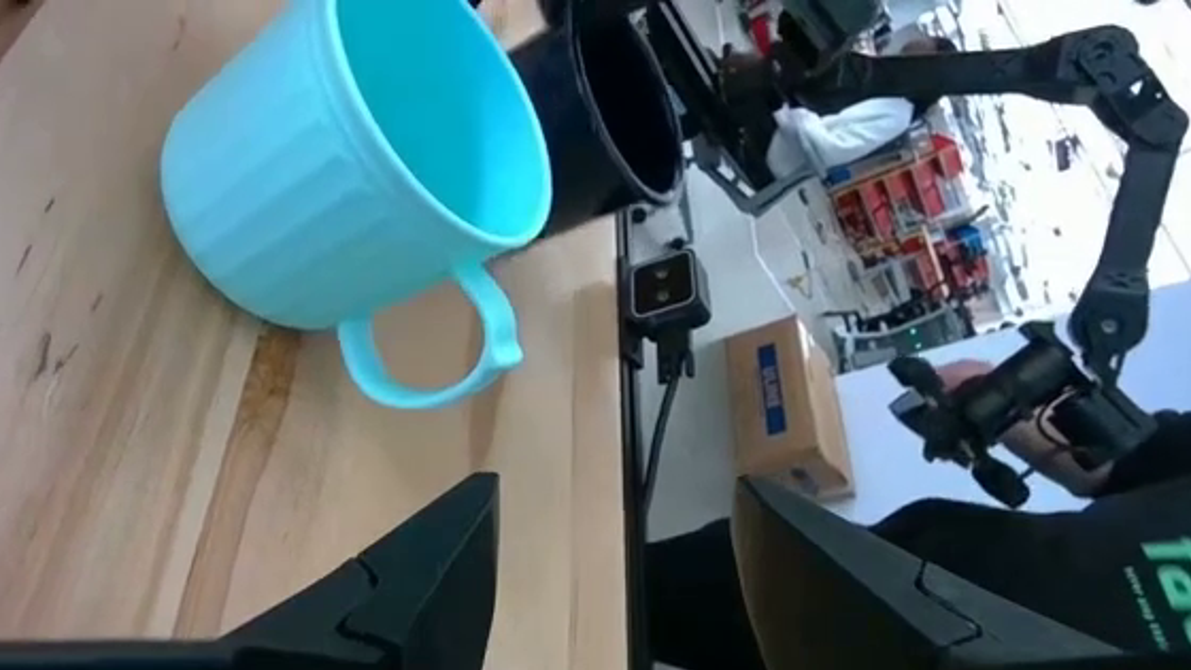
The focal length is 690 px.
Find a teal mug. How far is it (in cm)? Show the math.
Location: (356, 177)
Endpoints: (245, 49), (514, 318)
Apparent size = sqrt((514 - 245)**2 + (318 - 49)**2) = 380 px
Physical size ~ 9.9 cm
Distance = focal length * physical size / apparent size = 690 * 9.9 / 380 = 18.0 cm
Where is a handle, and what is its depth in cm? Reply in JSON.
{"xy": [502, 354], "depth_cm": 19.7}
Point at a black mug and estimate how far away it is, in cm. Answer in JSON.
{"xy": [607, 75], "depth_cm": 32.1}
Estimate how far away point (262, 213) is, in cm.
18.4
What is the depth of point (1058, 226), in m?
3.996
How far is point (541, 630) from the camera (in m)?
0.304
